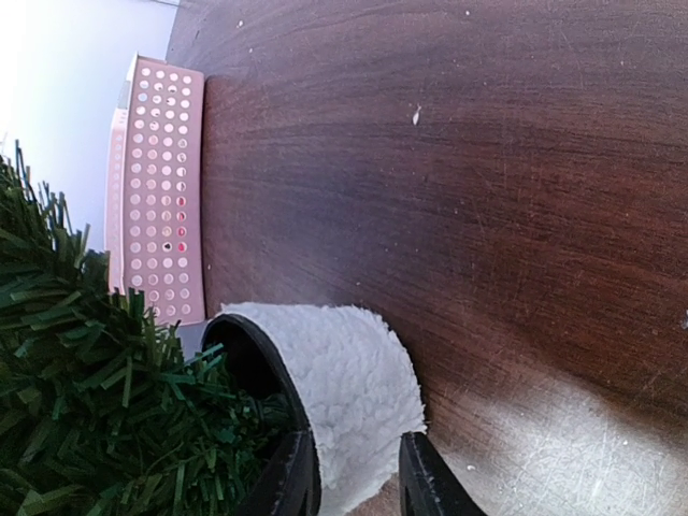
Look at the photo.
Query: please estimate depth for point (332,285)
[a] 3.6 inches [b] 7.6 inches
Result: b
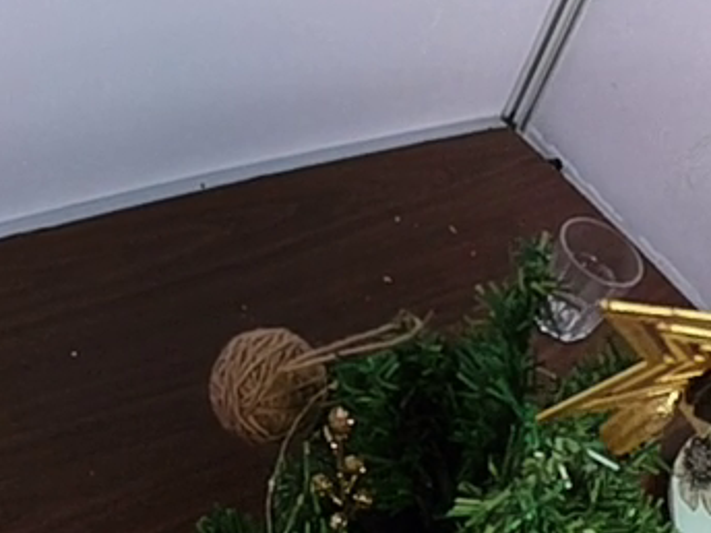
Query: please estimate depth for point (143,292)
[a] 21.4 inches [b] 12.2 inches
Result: a
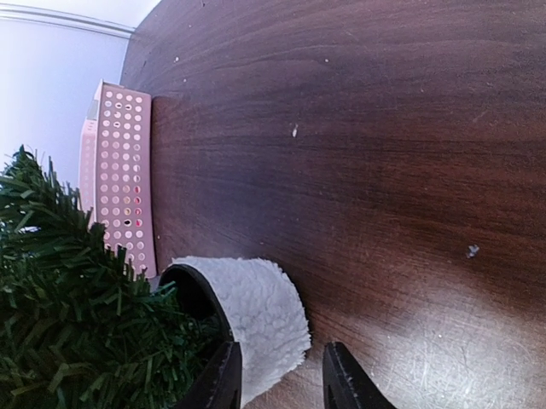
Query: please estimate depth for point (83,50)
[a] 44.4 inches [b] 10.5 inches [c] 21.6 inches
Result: c
